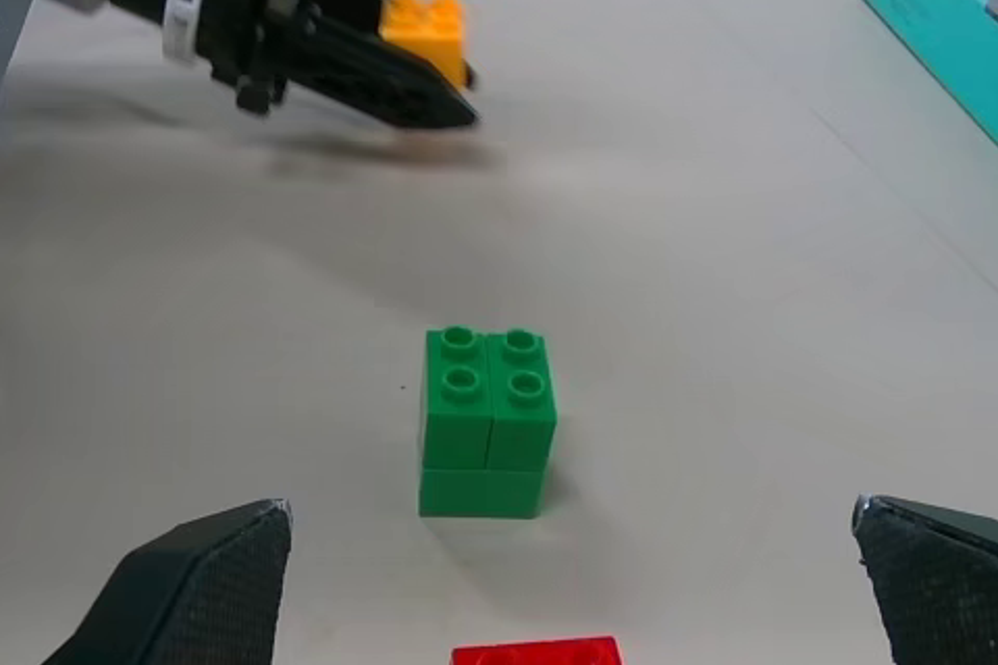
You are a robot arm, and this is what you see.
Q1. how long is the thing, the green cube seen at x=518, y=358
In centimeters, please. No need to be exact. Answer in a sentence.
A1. The estimate for the length of the green cube seen at x=518, y=358 is 4 cm.

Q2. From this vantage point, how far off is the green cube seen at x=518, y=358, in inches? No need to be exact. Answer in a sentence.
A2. The green cube seen at x=518, y=358 sits 8 in from the camera.

